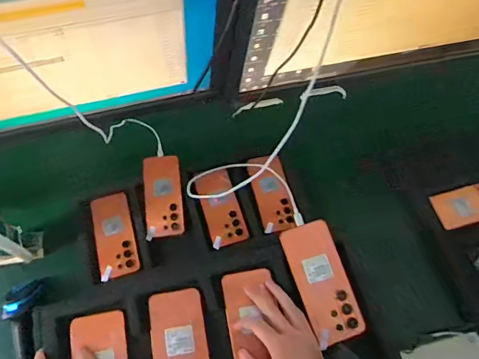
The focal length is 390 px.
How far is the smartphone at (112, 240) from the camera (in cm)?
82.6
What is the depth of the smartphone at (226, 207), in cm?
84.0
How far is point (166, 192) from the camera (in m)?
0.841
